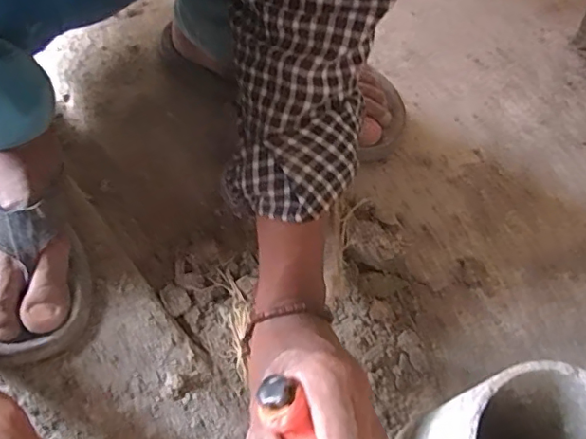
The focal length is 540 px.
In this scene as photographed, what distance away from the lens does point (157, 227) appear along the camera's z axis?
0.506 metres

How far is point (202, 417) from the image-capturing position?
0.399 m

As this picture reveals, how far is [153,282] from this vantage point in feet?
1.554

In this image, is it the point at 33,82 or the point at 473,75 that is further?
the point at 473,75

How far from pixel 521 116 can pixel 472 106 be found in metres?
0.052

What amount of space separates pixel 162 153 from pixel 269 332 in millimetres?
259

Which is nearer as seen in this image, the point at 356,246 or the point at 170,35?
the point at 356,246

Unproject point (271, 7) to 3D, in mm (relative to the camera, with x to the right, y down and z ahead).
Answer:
(-13, -131, 338)

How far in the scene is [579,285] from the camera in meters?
0.479

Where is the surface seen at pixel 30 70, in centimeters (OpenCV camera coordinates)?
(-18.8, -10.6, 39.8)

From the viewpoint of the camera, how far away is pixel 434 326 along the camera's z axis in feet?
1.524

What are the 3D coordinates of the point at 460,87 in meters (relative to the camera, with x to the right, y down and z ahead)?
(0.180, -0.140, 0.575)

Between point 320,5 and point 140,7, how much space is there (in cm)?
37.4

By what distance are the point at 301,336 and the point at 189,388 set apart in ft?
0.377

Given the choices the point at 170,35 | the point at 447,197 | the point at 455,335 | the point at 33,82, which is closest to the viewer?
the point at 33,82

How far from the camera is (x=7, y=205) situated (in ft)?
1.343

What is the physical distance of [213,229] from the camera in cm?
50.5

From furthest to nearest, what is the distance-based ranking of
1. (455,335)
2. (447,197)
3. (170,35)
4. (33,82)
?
(170,35), (447,197), (455,335), (33,82)

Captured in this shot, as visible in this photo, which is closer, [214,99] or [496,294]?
[496,294]

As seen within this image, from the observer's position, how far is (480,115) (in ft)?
1.850

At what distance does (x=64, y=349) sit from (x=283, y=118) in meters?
0.240

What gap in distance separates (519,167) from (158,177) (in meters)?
0.359

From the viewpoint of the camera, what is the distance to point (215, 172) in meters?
0.530
